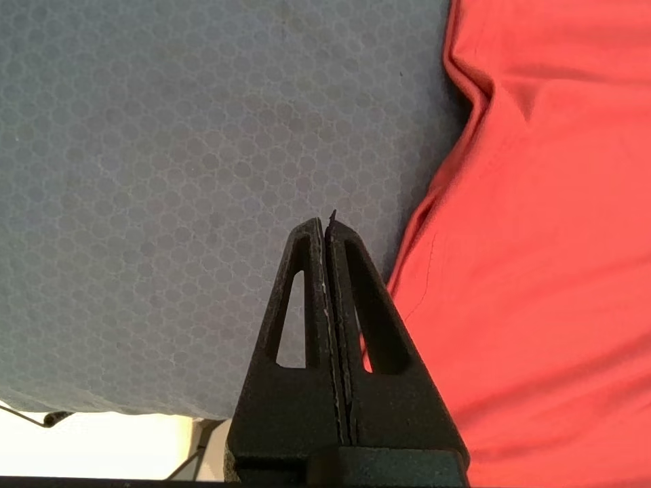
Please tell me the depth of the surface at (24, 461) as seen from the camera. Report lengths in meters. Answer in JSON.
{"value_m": 0.712}
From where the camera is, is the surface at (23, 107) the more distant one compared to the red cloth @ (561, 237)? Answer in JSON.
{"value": false}
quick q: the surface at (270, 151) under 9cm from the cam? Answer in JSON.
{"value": false}
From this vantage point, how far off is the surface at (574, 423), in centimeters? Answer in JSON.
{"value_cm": 27.3}
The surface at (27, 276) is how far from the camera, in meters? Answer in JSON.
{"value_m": 0.179}
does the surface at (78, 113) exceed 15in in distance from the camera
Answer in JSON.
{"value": false}
